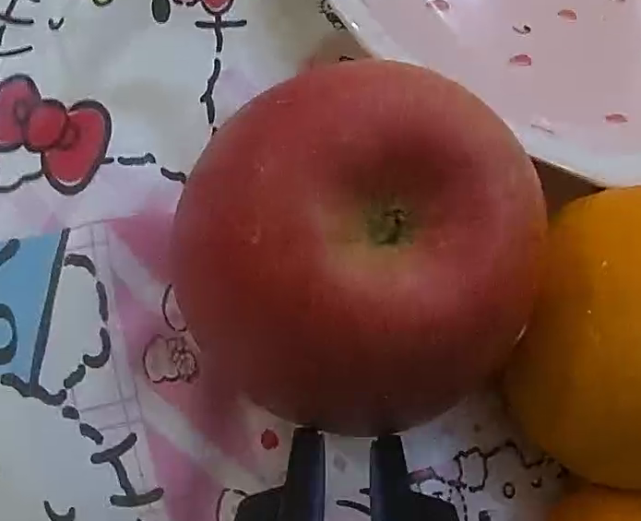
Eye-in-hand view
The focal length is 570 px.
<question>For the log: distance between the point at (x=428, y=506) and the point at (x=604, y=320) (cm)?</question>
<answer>~5.6 cm</answer>
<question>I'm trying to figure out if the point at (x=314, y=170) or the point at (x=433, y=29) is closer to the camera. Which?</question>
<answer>the point at (x=314, y=170)</answer>
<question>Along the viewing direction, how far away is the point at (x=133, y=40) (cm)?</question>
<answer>~15.6 cm</answer>
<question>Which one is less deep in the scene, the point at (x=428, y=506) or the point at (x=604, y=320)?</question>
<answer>the point at (x=428, y=506)</answer>
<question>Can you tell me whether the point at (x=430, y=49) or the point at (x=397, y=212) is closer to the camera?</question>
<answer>the point at (x=397, y=212)</answer>
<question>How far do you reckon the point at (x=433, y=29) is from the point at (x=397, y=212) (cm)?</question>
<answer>~11.1 cm</answer>
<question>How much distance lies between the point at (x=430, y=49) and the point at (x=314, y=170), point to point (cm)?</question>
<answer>~10.3 cm</answer>
